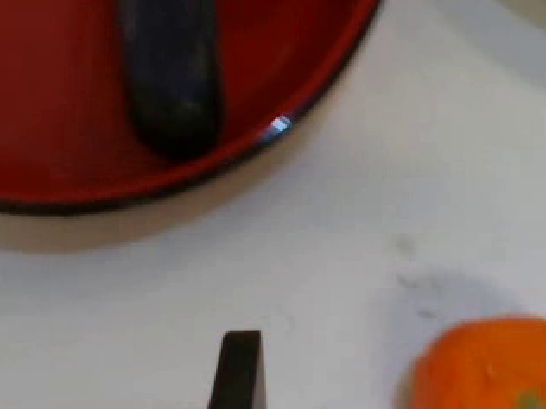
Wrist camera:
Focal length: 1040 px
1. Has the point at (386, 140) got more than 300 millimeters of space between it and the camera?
Yes
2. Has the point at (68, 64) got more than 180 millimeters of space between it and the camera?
Yes
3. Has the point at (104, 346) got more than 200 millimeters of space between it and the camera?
Yes
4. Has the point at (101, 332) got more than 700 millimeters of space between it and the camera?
No
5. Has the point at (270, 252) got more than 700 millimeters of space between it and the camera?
No
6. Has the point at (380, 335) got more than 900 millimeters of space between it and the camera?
No
